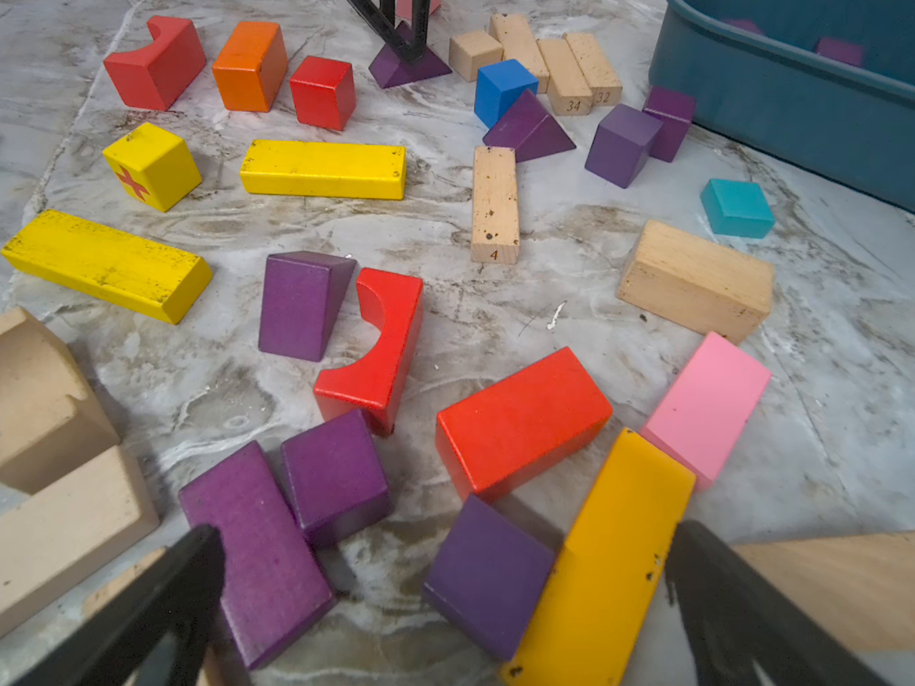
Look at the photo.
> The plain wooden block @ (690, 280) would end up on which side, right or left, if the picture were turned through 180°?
left
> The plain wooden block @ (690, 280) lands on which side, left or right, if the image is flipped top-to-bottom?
right
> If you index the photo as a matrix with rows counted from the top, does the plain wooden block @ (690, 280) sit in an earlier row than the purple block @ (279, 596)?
yes
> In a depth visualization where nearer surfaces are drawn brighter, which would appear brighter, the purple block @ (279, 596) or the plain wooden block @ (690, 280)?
the purple block
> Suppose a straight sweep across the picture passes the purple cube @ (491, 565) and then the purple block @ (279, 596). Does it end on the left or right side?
left
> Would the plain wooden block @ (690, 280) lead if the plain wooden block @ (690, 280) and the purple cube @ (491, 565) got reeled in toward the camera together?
no
